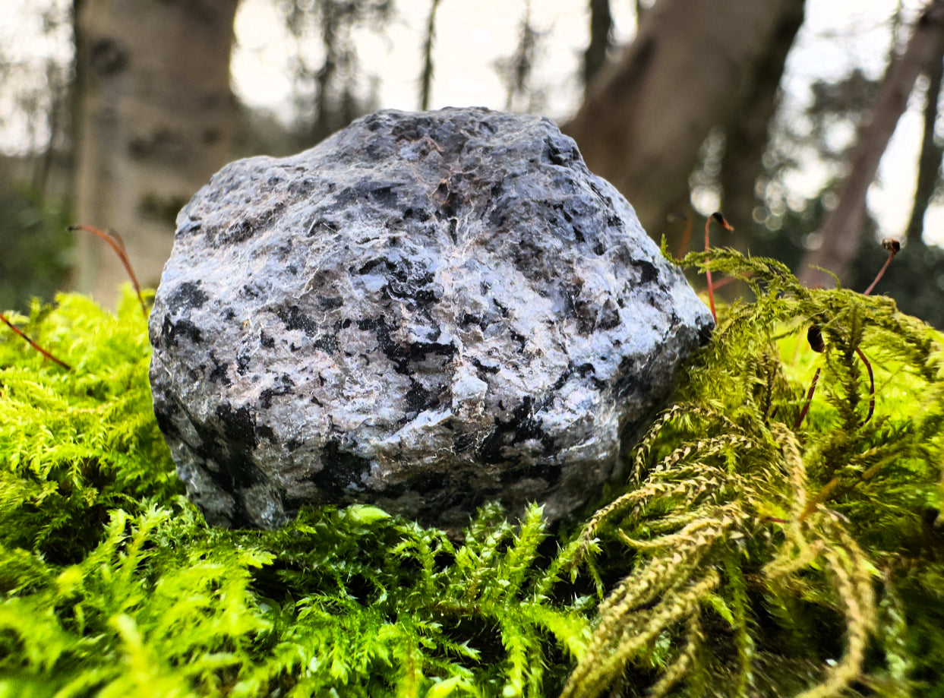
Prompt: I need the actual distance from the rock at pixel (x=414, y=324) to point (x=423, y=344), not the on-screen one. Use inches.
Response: 0.1 inches.

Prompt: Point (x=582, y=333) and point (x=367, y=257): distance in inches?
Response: 1.2 inches.

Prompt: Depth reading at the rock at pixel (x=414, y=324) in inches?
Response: 3.0 inches.

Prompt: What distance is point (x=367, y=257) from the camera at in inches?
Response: 3.1 inches.

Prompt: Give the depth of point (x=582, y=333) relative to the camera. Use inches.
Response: 3.2 inches.

